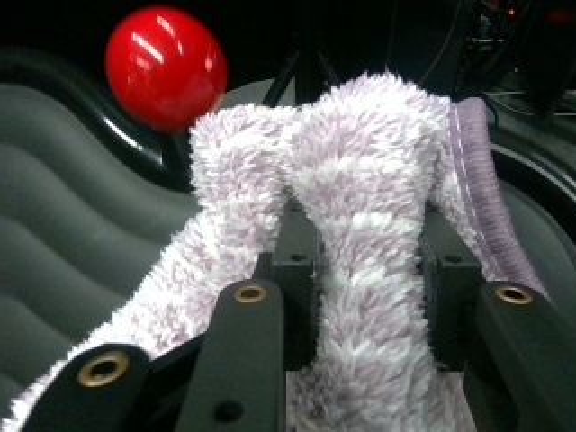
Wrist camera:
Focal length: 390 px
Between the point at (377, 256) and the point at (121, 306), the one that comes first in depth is the point at (377, 256).
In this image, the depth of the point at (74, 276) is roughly 14.2 cm.
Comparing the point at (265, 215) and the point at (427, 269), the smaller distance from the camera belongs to the point at (427, 269).
